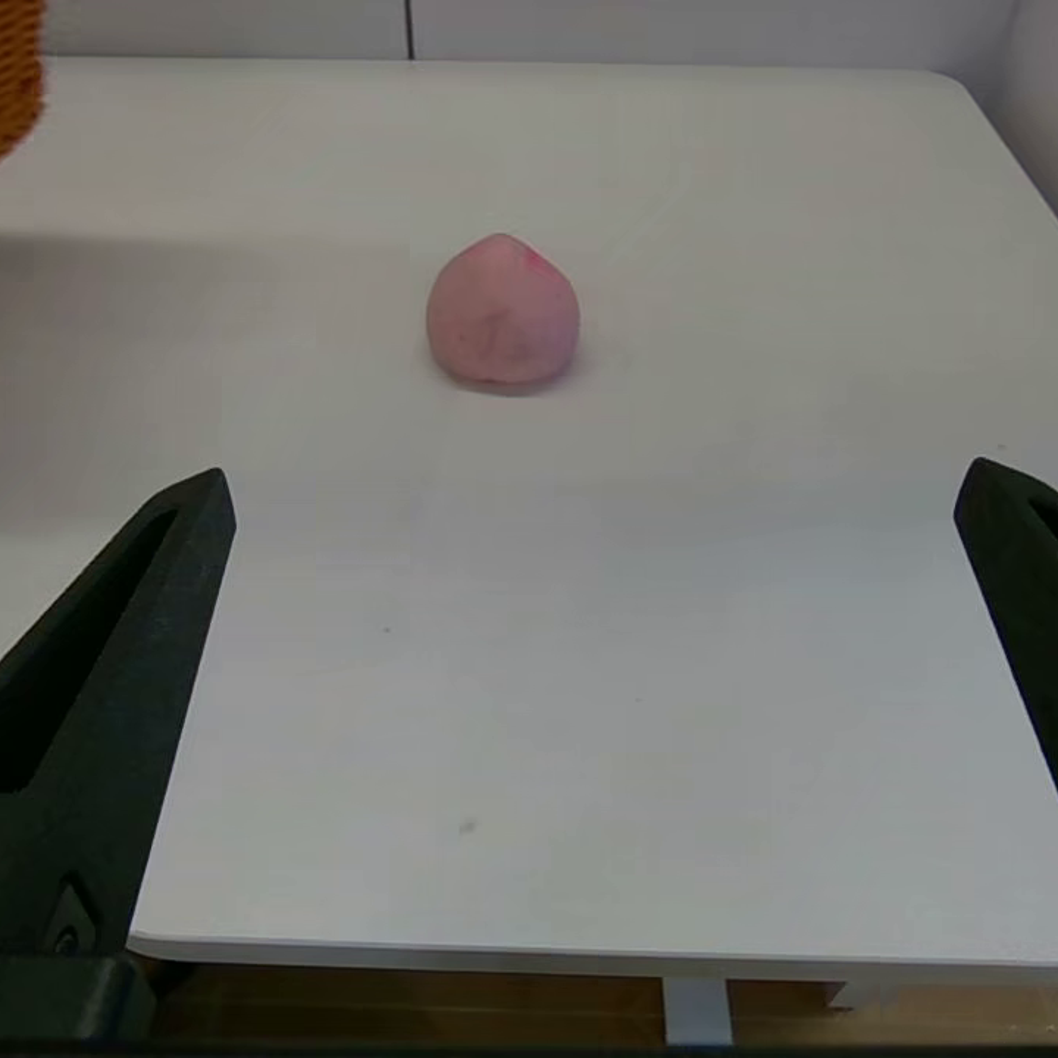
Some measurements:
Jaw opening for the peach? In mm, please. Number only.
64
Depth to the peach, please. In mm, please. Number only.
371
